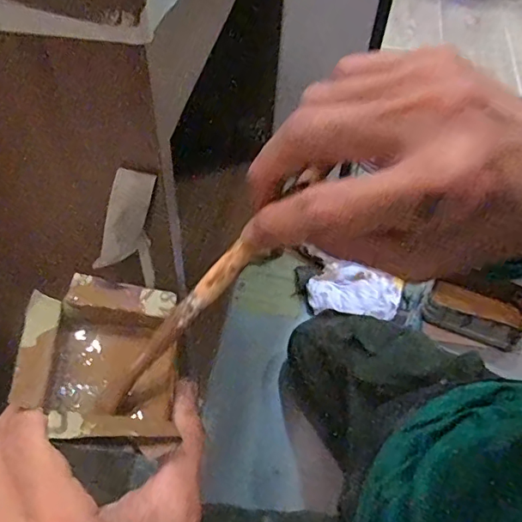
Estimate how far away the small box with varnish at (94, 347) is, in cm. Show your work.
Edge pixels: (13, 369), (176, 368)
True size ≈ 8.3 cm
Size in pixels = √((176 − 13)² + (369 − 368)²) = 163 px
Focal length ≈ 500 px
Depth = focal length × true size / size in pixels = 500 × 8.3 / 163 = 25.5 cm
